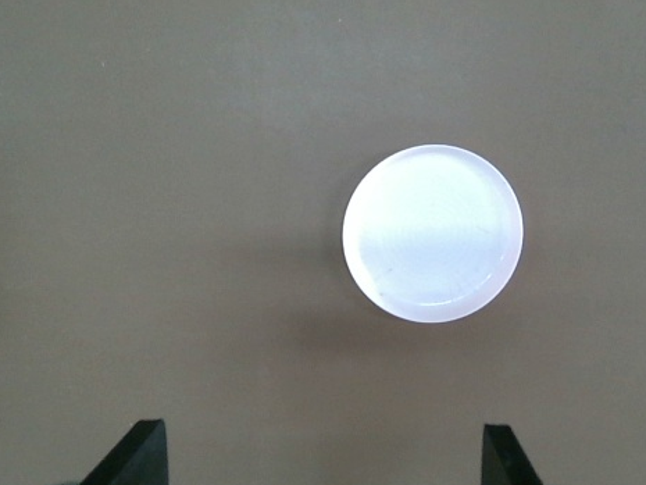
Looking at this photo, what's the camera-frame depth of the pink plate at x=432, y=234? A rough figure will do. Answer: 22in
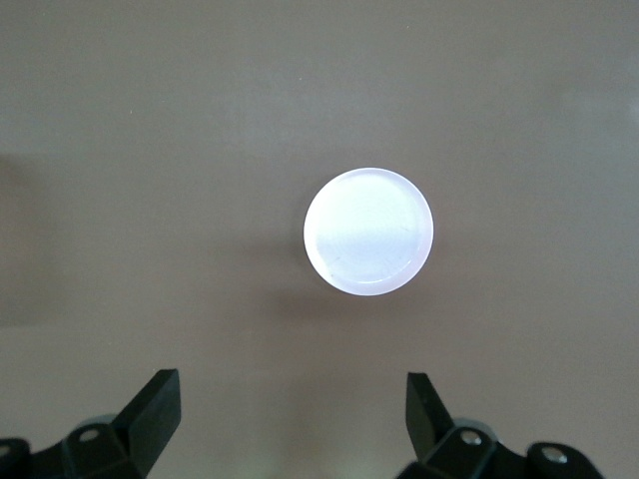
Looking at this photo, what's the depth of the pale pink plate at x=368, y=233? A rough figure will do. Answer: 22in
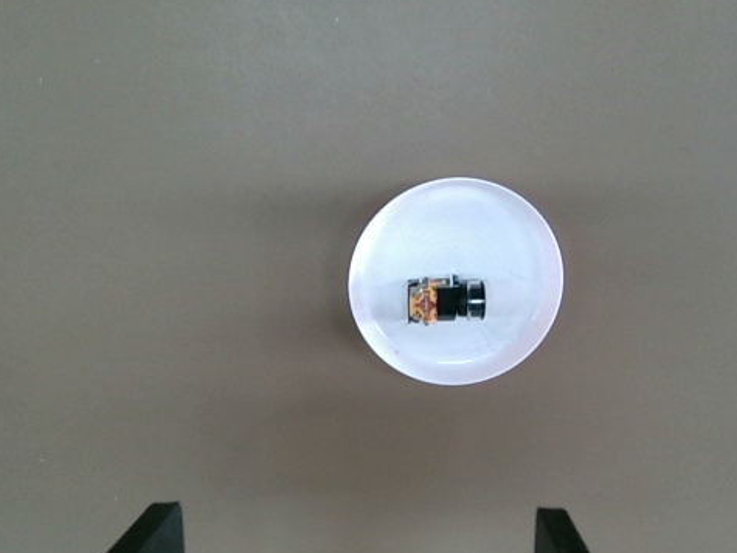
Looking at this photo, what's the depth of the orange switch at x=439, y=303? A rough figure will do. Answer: 20in
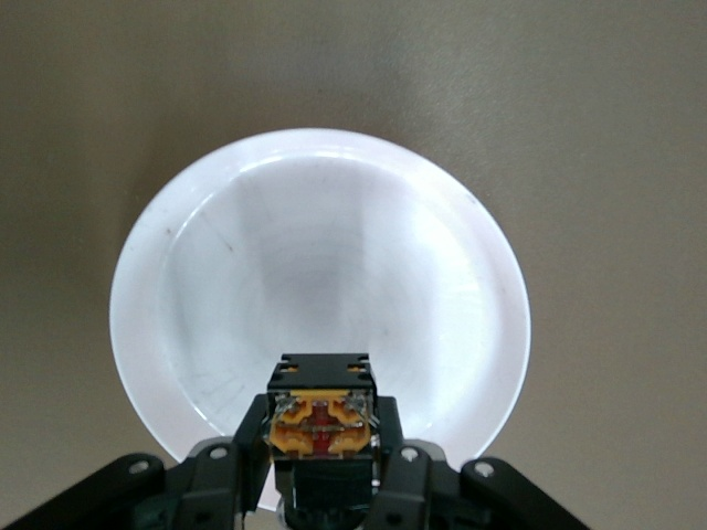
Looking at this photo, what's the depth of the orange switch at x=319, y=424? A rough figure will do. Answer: 5in
